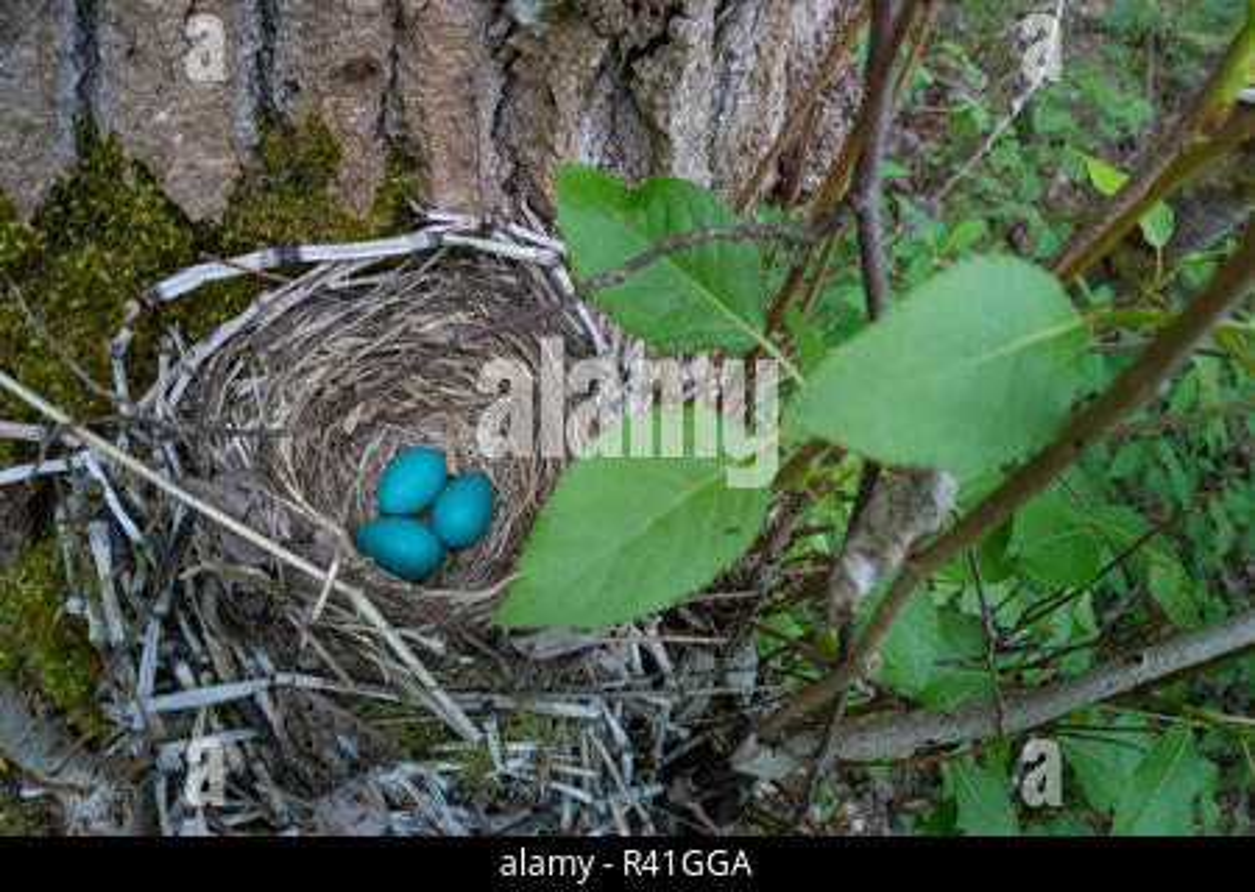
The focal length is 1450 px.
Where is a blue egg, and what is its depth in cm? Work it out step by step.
Pixel: (400, 547)
Edge pixels: (358, 533), (439, 561)
Size in the image = sqrt((439 - 358)^2 + (561 - 533)^2) = 86 px
Actual size: about 2.7 cm
Depth = focal length * actual size / size in the image = 1450 * 2.7 / 86 = 45.5 cm
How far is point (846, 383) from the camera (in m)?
0.230
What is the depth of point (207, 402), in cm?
39.8
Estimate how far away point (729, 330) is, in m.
0.299
